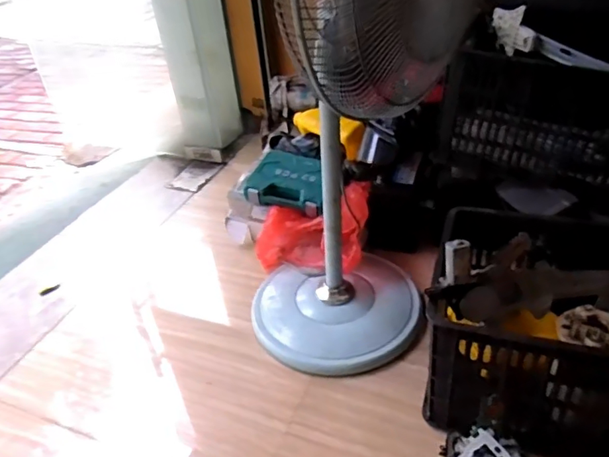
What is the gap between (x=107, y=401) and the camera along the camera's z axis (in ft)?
3.820

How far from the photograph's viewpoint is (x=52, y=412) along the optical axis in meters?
1.141

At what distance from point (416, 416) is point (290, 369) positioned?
0.276 m

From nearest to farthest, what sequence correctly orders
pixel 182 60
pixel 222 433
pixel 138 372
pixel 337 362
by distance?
pixel 222 433 → pixel 337 362 → pixel 138 372 → pixel 182 60

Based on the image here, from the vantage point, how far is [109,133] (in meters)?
2.499

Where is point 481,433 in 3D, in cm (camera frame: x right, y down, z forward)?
(29.8, 34.5, 87.7)

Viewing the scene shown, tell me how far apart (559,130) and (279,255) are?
73.9 cm

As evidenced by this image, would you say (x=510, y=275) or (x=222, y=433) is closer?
(x=510, y=275)

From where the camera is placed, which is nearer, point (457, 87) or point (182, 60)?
point (457, 87)

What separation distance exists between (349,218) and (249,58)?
3.330ft

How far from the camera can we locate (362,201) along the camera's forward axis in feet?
4.238

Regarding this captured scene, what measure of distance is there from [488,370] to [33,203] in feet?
6.521

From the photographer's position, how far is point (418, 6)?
723mm

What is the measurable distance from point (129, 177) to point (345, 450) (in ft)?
4.614

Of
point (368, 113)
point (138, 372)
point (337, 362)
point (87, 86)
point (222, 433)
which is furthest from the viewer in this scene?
point (87, 86)

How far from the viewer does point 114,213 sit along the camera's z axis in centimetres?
184.6

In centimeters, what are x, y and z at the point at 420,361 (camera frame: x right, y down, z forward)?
(24.5, 28.0, 109.6)

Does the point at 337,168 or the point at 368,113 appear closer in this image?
the point at 368,113

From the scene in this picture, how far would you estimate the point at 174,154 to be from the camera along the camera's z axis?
6.539ft

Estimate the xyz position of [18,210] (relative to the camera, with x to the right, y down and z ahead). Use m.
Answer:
(-1.191, -0.073, 2.145)

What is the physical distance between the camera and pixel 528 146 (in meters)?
1.155

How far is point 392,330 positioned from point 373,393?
5.93 inches

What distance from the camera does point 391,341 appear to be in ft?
3.676
